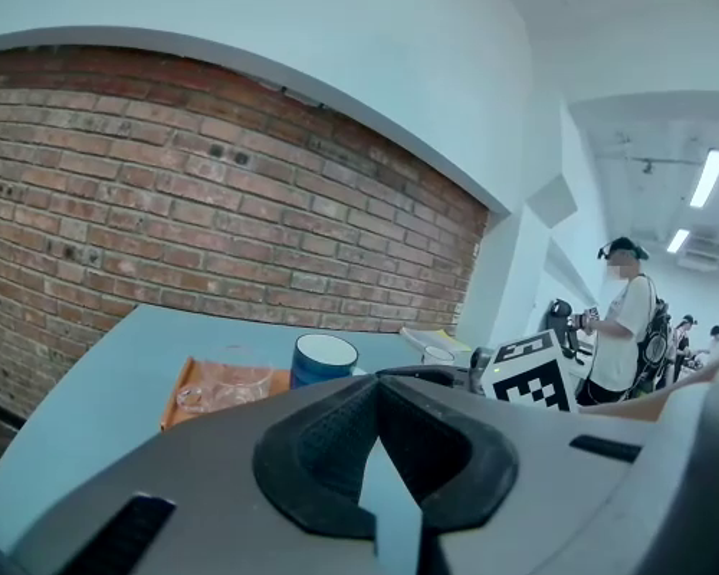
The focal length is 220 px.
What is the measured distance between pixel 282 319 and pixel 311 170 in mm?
456

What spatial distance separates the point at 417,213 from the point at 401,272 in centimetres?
23.3

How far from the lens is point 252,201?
1.744ft

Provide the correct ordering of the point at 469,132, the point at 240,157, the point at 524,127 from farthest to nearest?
the point at 524,127 > the point at 469,132 > the point at 240,157

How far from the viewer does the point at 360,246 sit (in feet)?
2.31

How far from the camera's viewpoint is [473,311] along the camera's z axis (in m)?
0.97

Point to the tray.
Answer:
(176, 414)

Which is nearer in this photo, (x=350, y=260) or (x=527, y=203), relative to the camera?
(x=350, y=260)

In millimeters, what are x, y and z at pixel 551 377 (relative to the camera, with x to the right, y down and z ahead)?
(138, 68, 120)

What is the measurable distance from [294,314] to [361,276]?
252 mm

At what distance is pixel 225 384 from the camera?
0.739ft

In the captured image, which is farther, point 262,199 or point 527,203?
point 527,203

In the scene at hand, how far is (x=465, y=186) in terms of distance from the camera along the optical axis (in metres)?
0.76

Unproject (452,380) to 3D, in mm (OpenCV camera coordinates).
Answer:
(98, 101, 212)

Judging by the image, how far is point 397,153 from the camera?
0.67 meters

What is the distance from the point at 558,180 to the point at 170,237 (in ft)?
4.61

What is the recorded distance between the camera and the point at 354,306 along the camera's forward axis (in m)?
0.75

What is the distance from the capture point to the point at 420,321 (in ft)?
3.00
